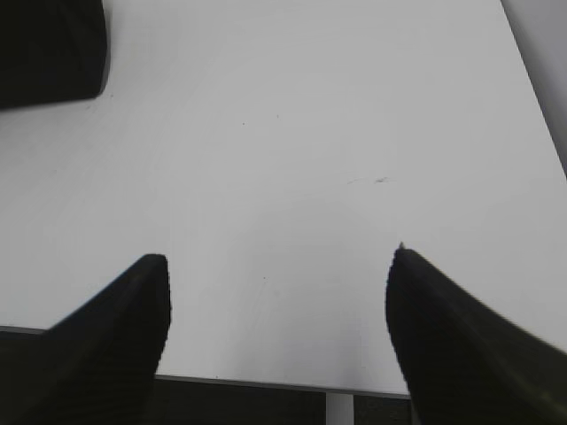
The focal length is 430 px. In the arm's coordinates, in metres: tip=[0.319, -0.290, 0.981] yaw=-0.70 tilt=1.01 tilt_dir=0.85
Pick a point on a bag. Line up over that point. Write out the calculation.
Bag: at (48, 48)
Spot straight below the gripper: (266, 401)
Gap right in the image ≈ -0.196 m
Gap up in the image ≈ 0.283 m
Image right, in the arm's axes = (cos(yaw), sin(yaw)) = (cos(-0.70), sin(-0.70)) = (0.765, -0.644)
Image up, in the arm's axes = (-sin(yaw), cos(yaw)) = (0.644, 0.765)
Move = gap right × image right + gap up × image up = -0.196 × (0.765, -0.644) + 0.283 × (0.644, 0.765) = (0.032, 0.343) m
New position = tip + move = (0.319, -0.290) + (0.032, 0.343) = (0.351, 0.053) m
Distance to move = √(0.032² + 0.343²) = 0.344 m
Already lined up (within 0.02 m)? 0.344 ≥ 0.02, so no
